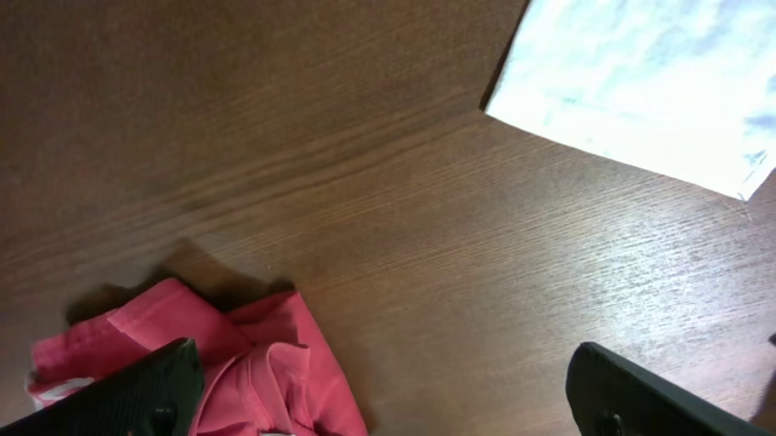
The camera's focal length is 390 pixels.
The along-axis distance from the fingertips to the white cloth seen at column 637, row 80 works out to 6.7 inches.
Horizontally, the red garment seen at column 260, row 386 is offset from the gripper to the left.
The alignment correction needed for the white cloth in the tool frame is 5.8 inches to the right and 1.9 inches up.
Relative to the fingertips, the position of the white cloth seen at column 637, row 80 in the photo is higher.
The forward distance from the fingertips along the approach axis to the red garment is 4.2 inches.
